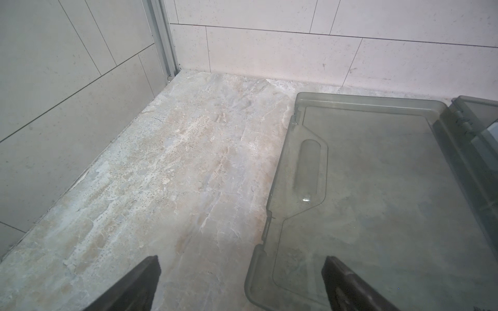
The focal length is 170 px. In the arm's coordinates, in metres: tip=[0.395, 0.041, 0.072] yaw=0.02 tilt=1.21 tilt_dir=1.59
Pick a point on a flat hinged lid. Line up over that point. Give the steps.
Flat hinged lid: pixel (390, 188)
Going straight down, the gripper lands at: (239, 290)
Error right in the picture ~ 0.175 m
Error up in the picture ~ 0.088 m
Picture right, in the arm's axes = (cos(yaw), sin(yaw)) = (cos(0.02), sin(0.02)) = (1.000, 0.020)
Picture up, in the arm's axes = (-sin(yaw), cos(yaw)) = (-0.020, 1.000)
Move = error right * picture right + error up * picture up = 0.175 * (1.000, 0.020) + 0.088 * (-0.020, 1.000) = (0.173, 0.091) m
Goal = tip + move = (0.395, 0.041) + (0.173, 0.091) = (0.568, 0.132) m
Distance to move = sqrt(0.173**2 + 0.091**2) = 0.195 m
Lined up to begin with (within 0.02 m)? 0.195 >= 0.02, so no
